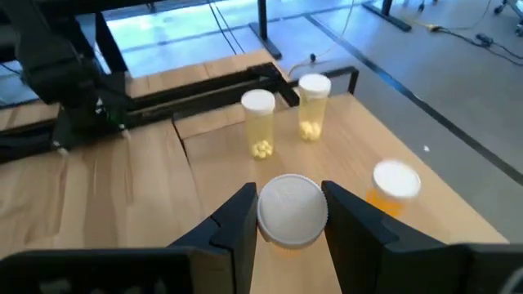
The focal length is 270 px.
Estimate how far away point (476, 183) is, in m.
1.367
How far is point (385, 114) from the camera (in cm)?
174.4
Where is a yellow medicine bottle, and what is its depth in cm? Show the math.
Position in the image: (258, 102)
Edge pixels: (246, 124), (273, 124)
Size in pixels = 273 − 246 = 27 px
Real size ≈ 2.2 cm
Distance = focal length × real size ÷ size in pixels = 270 × 2.2 ÷ 27 = 22.0 cm
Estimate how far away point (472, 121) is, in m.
1.675
